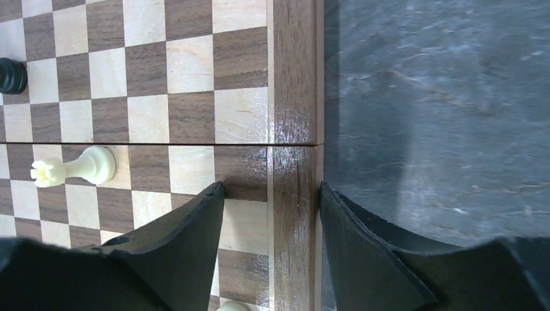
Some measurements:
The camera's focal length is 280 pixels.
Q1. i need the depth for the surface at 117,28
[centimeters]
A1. ~16.9 centimeters

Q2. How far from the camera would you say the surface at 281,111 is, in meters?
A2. ~0.138 meters

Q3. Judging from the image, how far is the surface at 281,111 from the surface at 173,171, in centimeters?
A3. ~7.4 centimeters

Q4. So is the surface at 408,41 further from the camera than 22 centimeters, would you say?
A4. no

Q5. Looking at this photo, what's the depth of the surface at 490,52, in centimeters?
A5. ~13.0 centimeters

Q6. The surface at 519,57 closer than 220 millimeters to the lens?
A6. yes

